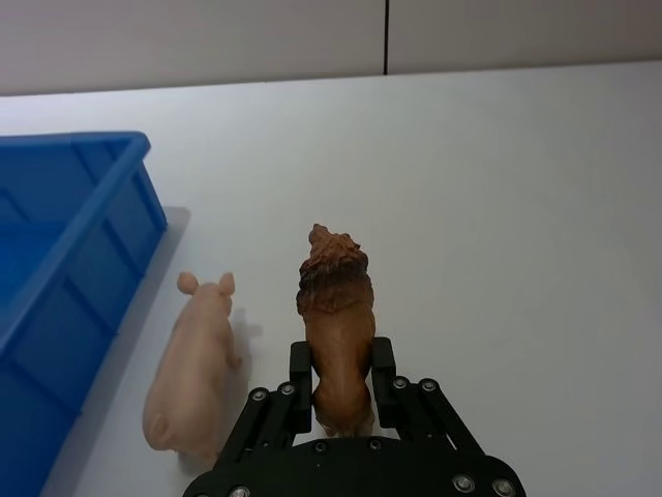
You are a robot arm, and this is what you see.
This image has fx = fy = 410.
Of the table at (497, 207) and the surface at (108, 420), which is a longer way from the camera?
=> The table at (497, 207) is the farther one.
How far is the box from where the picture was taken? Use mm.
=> That's 282 mm.
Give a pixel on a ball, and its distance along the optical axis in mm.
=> I can't tell, because I don't see any ball.
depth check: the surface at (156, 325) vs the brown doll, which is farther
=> The surface at (156, 325), by depth.
